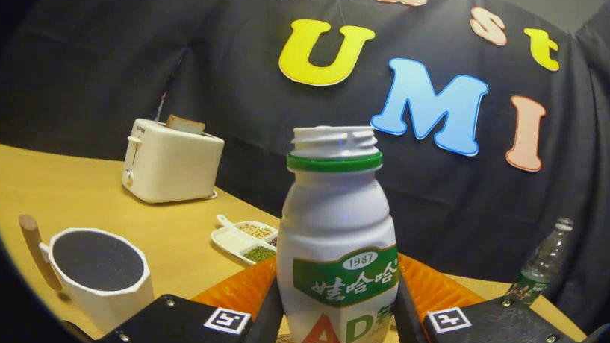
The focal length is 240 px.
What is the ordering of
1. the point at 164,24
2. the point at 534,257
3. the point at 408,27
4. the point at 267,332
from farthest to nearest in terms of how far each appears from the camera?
the point at 164,24
the point at 408,27
the point at 534,257
the point at 267,332

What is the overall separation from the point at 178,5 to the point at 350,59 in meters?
0.976

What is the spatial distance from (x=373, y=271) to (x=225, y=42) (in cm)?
124.4

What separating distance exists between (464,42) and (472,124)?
0.387m

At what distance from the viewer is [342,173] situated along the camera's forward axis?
86 millimetres

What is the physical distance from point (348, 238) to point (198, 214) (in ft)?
1.731

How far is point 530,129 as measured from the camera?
0.556 metres

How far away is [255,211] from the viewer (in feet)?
2.191

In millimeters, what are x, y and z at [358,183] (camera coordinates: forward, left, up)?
(90, -20, -5)

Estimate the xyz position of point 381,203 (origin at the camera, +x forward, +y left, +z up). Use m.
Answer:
(0.095, -0.030, -0.015)

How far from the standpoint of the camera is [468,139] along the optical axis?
0.638 meters

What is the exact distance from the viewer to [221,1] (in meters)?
1.014

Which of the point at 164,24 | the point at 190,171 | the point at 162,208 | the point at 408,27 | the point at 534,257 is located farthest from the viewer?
the point at 164,24

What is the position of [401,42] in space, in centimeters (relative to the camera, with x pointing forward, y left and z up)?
(73.1, -33.7, 54.5)

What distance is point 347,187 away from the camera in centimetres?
8.9

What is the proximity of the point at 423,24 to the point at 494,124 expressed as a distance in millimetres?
527

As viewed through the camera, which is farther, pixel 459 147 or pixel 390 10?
pixel 390 10

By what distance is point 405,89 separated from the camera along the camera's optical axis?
718 millimetres

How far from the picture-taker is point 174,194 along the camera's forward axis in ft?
1.754

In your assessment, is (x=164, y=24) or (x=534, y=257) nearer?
(x=534, y=257)

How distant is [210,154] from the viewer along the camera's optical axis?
0.624m

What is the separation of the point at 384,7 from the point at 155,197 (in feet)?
3.650

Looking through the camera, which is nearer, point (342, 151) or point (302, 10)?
point (342, 151)
